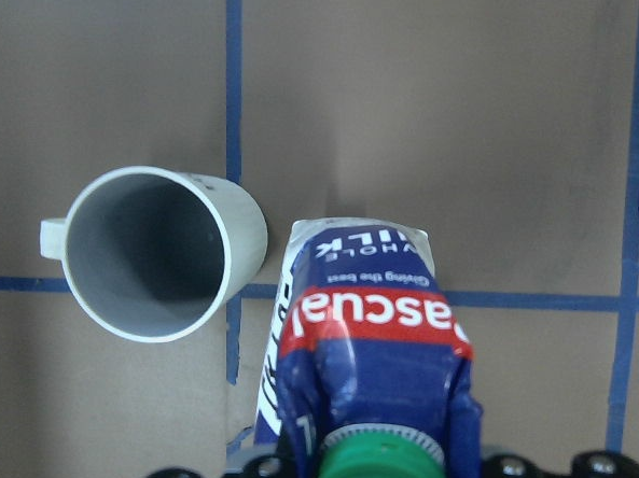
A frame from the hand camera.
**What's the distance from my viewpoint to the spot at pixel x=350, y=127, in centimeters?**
About 31.3 centimeters.

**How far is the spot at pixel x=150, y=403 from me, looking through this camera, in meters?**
Its depth is about 0.347 meters.

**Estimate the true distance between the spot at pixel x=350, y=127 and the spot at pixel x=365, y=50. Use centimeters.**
roughly 4.7 centimeters

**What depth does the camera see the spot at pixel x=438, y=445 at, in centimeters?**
The camera is 11.6 centimeters from the spot at pixel x=438, y=445.

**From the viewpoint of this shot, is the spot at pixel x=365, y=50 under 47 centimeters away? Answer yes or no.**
yes

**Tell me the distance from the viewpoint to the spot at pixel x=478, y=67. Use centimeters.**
It's roughly 30.1 centimeters from the lens.

